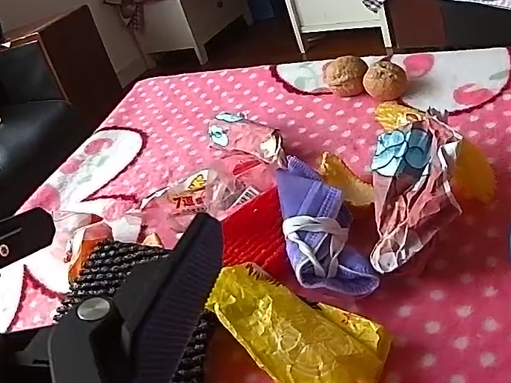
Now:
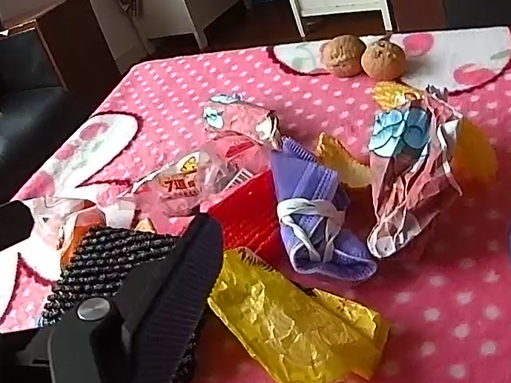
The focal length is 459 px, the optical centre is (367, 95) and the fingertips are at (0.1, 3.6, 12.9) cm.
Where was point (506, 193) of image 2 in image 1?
[504, 212]
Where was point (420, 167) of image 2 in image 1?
[421, 186]
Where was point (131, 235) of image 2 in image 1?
[139, 249]
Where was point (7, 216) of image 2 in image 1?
[30, 223]
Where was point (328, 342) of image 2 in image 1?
[333, 354]
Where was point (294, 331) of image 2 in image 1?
[300, 343]
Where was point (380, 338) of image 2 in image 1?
[383, 349]
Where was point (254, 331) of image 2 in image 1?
[262, 343]
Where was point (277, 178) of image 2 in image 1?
[282, 196]
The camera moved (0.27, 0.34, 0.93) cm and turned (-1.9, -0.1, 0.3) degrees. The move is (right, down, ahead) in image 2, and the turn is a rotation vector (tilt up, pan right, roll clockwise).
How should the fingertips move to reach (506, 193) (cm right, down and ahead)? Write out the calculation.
Same point in image 1: (504, 212)
Lens distortion: small
Corrected for the turn = (504, 212) rotated by (1.9, 0.1, -0.3) degrees = (504, 195)
Disparity in x = 504 − 506 = -2 px, too small to triangulate
Depth by eye ≈ 25.0 cm
Right of the camera ≈ 8.0 cm
Down from the camera ≈ 5.6 cm
From the fingertips = (right, down, depth) − fingertips = (8.0, 5.6, 25.0) − (0.1, 3.6, 12.9) = (7.9, 2.0, 12.1) cm
Between the fingers? no
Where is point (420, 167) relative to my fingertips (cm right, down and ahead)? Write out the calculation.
Same point in image 1: (421, 186)
Lens distortion: small
Corrected for the turn = (421, 186) rotated by (1.9, 0.1, -0.3) degrees = (422, 170)
Disparity in y = 170 − 167 = 3 px, too small to triangulate
Depth by eye ≈ 21.9 cm
Right of the camera = (x − centre x) × depth ÷ focal length = (420 − 367) × 21.9 ÷ 459 = 2.5 cm
Down from the camera = (y − centre y) × depth ÷ focal length = (167 − 95) × 21.9 ÷ 459 = 3.4 cm
From the fingertips = (right, down, depth) − fingertips = (2.5, 3.4, 21.9) − (0.1, 3.6, 12.9) = (2.4, -0.2, 9.0) cm
Between the fingers? no
